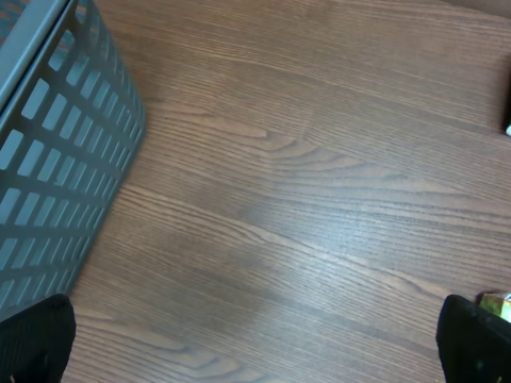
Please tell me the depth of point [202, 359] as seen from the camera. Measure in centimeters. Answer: ~41.1cm
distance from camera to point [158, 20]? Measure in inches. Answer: ~19.2in
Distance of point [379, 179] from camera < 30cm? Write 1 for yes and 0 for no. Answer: 0
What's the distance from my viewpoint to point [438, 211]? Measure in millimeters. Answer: ~433mm
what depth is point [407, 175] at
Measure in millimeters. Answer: ~442mm
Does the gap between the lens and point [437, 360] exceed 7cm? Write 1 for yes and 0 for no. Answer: 1
